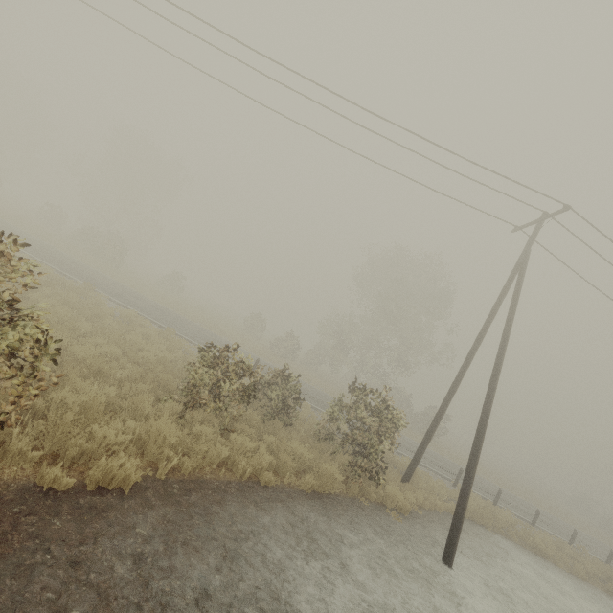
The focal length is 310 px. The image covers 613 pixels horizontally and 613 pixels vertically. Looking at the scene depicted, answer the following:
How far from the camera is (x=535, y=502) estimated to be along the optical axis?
90.3ft

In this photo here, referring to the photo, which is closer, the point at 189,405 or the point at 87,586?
the point at 87,586

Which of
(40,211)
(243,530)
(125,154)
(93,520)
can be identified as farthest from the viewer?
(125,154)

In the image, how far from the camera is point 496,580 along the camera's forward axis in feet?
29.4

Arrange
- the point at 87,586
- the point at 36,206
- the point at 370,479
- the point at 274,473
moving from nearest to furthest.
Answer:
the point at 87,586 < the point at 274,473 < the point at 370,479 < the point at 36,206

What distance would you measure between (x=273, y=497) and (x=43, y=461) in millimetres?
4394

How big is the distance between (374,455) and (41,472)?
7.96 meters

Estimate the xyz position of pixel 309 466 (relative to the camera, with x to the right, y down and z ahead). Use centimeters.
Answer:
(10, 474, 906)

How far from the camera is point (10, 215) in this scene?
2648 centimetres

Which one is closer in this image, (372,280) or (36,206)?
(372,280)

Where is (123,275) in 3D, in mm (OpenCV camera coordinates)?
(-16934, -2874, 28297)

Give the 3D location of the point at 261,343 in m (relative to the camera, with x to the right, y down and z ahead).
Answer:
(-4.98, 4.12, 34.28)

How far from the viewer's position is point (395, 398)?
32.3 metres

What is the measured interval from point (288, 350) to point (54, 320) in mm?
24675

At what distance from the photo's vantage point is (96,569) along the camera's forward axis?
11.6ft

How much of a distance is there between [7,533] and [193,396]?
405 centimetres

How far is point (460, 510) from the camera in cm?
864

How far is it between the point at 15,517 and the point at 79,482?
94 cm

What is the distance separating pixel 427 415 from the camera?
31.0m

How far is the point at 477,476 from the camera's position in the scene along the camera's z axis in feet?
77.3

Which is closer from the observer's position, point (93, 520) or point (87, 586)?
point (87, 586)

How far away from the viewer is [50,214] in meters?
33.3
